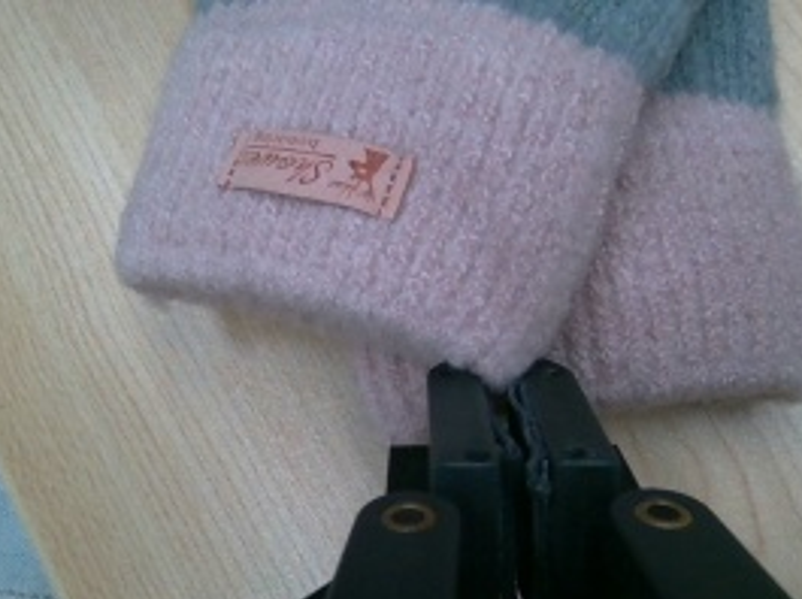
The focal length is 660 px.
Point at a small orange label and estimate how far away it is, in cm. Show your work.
Position in the image: (328, 170)
Edges: (230, 153), (403, 185)
Apparent size = sqrt((403 - 230)^2 + (185 - 153)^2) = 176 px
Real size: about 2.7 cm
Depth = focal length * real size / apparent size = 660 * 2.7 / 176 = 10.1 cm
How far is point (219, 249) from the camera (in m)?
0.093
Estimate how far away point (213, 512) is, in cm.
12.9
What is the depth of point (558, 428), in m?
0.079
